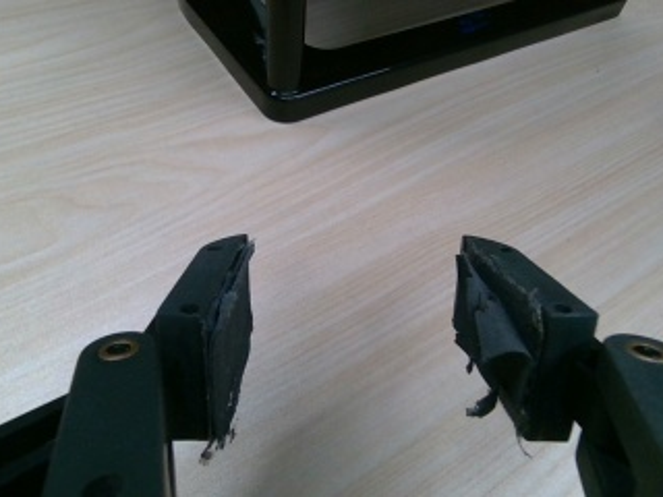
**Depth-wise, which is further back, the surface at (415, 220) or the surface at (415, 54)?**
The surface at (415, 54)

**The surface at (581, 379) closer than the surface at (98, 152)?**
Yes

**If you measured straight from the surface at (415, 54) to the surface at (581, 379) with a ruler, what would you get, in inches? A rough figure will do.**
Around 8 inches

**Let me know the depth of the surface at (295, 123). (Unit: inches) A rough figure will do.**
Around 8 inches

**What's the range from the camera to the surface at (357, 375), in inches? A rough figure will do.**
Around 6 inches

